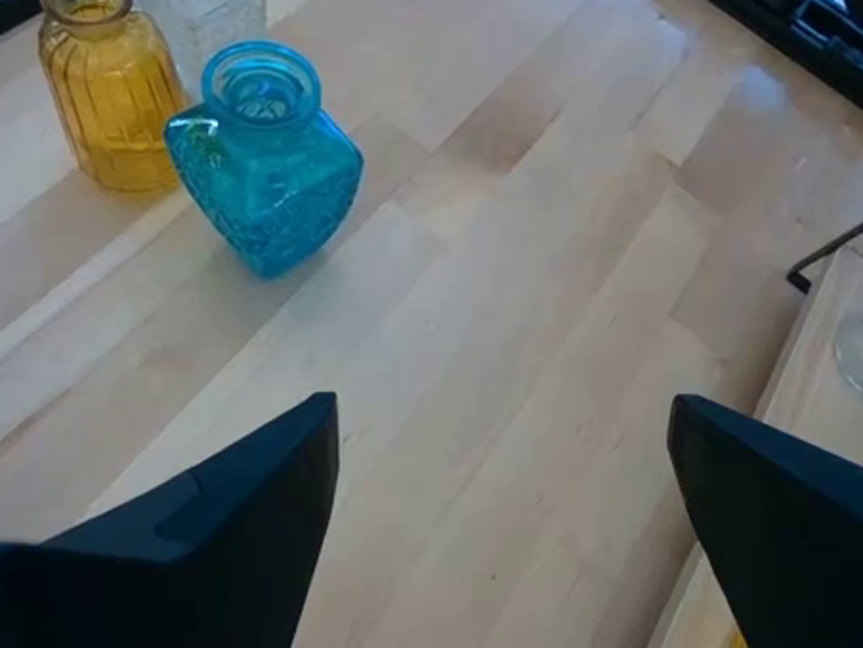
Input: Would the left-right distance between the amber vase at 107,65 and the teal-blue vase at 270,161 start shrinking if the amber vase at 107,65 rolled toward the right of the picture?
A) no
B) yes
Output: B) yes
Input: If you flipped this picture across its vertical axis, on which side of the teal-blue vase at 270,161 would the amber vase at 107,65 be: right or left?
A) right
B) left
Output: A) right
